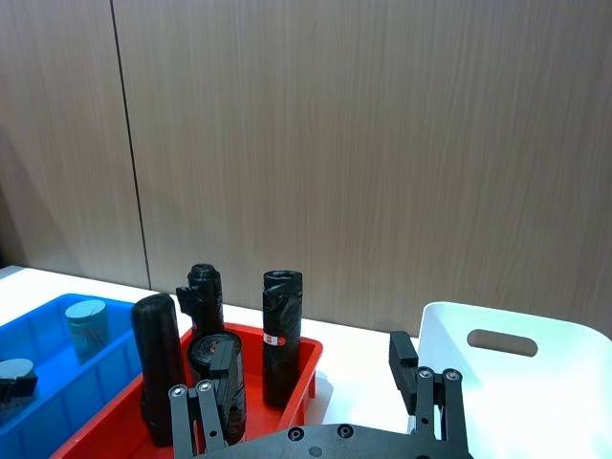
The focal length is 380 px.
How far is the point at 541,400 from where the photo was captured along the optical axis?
17.85 inches

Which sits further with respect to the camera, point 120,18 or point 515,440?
point 120,18

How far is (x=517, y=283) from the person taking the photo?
20.79 inches

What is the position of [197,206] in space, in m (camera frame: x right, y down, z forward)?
(-0.186, -0.042, 0.656)

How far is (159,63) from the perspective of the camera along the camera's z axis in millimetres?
597

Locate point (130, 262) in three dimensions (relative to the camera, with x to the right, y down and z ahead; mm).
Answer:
(-343, 64, 741)

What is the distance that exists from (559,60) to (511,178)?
0.143 metres

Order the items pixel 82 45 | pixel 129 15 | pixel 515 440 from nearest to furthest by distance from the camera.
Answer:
pixel 515 440 → pixel 129 15 → pixel 82 45

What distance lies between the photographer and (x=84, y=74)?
64.0cm

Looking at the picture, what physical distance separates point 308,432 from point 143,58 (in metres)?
0.654

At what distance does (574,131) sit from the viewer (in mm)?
448

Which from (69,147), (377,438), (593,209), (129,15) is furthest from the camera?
(69,147)

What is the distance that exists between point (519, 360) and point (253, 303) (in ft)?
1.387

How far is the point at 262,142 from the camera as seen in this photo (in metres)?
0.584

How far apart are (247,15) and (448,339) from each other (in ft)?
1.713

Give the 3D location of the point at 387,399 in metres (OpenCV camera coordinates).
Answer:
(0.106, 0.215, 0.476)

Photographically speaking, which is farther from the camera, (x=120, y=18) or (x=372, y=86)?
(x=120, y=18)

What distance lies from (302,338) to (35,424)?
287mm

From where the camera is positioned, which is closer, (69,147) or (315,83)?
(315,83)

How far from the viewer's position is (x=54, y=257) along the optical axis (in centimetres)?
80.3

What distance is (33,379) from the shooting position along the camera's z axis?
0.380 metres

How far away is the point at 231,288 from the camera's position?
2.260 ft

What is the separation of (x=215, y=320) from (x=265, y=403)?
0.117 metres
